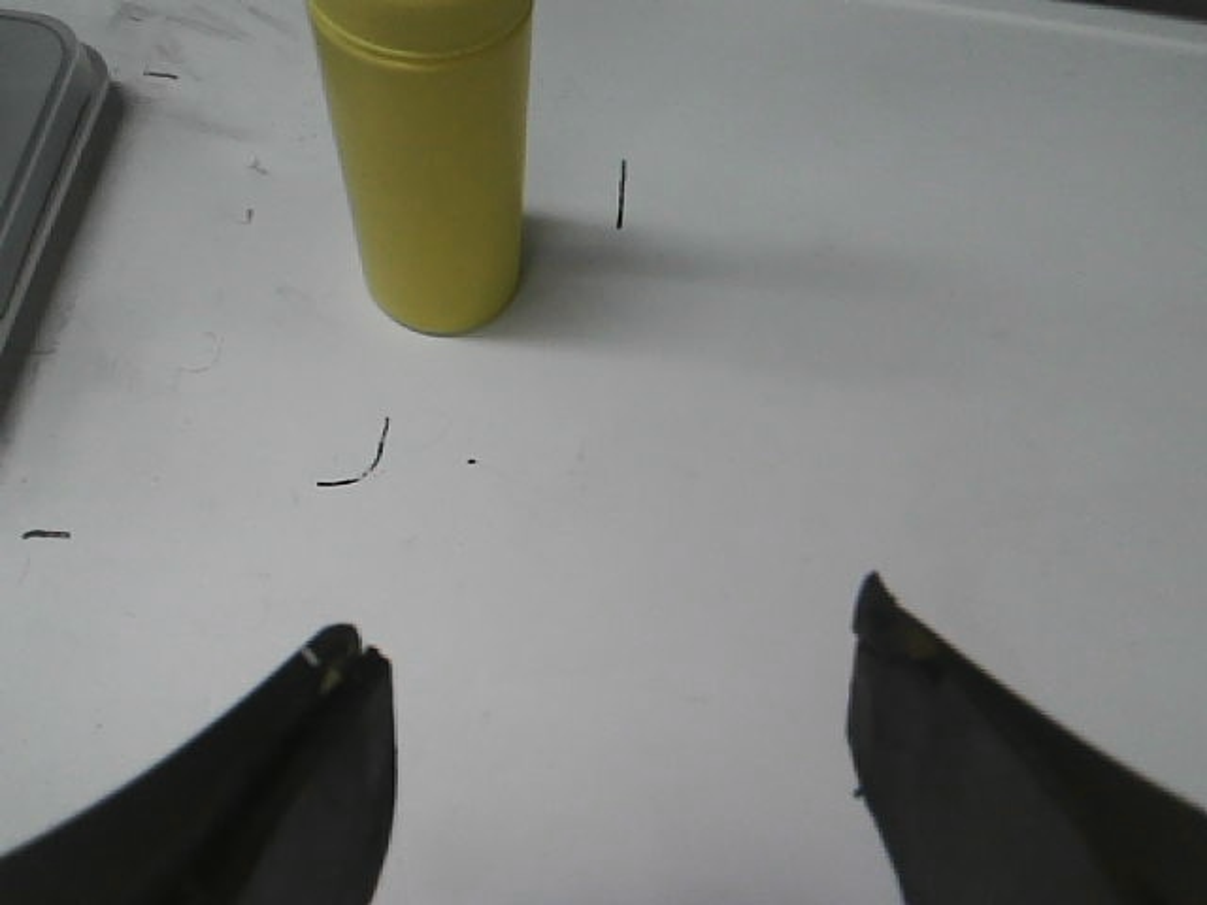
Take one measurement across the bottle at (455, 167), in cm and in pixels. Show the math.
True span ≈ 6.0 cm
Opposite edges: (342, 167), (525, 167)
Apparent span = 525 − 342 = 183 px
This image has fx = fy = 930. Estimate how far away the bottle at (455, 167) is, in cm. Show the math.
Depth = focal length × true span / apparent span = 930 × 6.0 / 183 = 30.5 cm
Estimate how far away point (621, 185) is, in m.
0.419
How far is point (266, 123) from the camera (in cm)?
41.1
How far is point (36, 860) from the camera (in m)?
0.067
